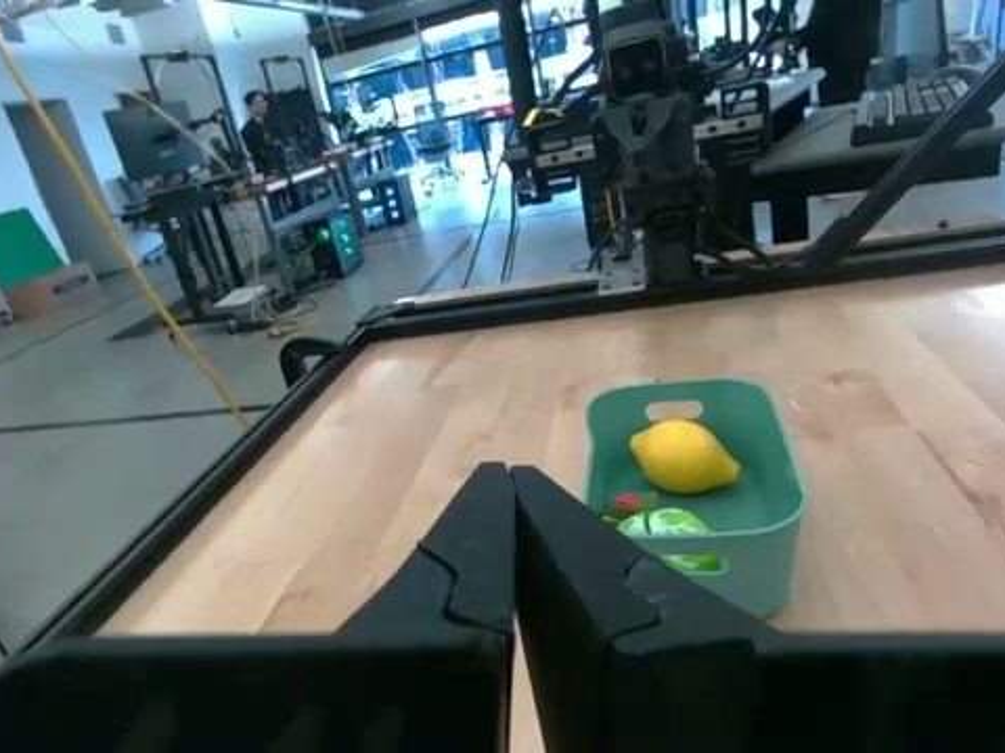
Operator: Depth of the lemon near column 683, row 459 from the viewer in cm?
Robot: 38.7 centimetres
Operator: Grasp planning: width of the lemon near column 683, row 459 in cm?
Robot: 4.5 centimetres
